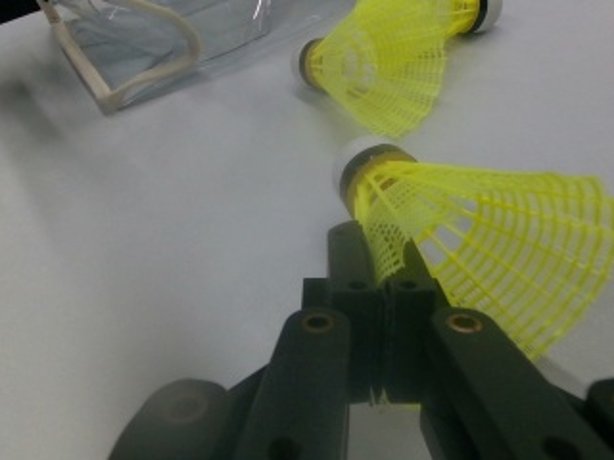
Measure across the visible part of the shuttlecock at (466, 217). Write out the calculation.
Actual span ~ 7.4 cm
Endpoints: (370, 167), (601, 288)
Span in the image = sqrt((601 - 370)**2 + (288 - 167)**2) = 261 px
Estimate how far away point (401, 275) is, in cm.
8.2
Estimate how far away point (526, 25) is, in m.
0.249
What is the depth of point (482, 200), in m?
0.132
